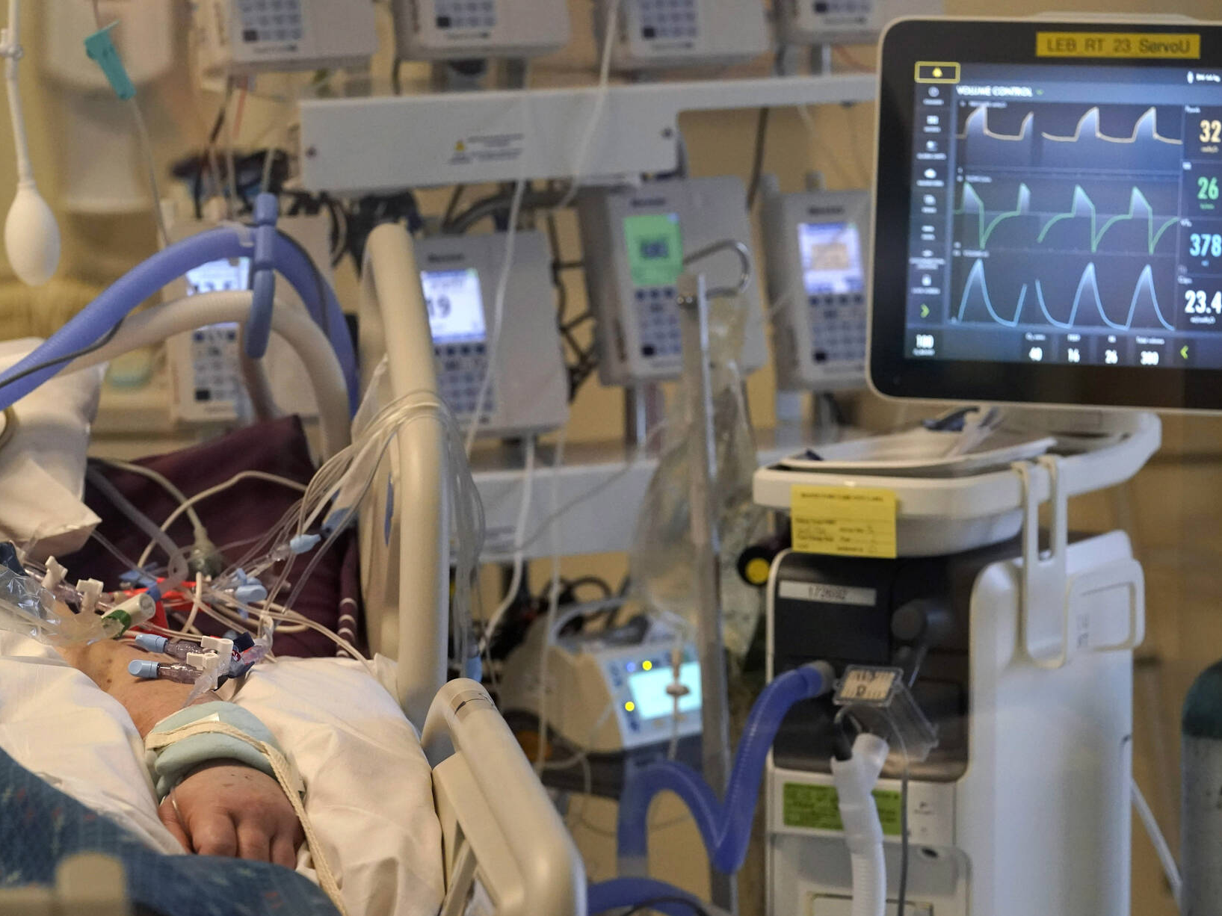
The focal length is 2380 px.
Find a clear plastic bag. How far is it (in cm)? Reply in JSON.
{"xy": [732, 491], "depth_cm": 257.4}
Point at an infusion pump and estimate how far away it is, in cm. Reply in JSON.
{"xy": [817, 286], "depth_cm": 288.8}
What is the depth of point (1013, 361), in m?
2.169
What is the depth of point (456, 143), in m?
2.526
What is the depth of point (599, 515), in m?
2.643
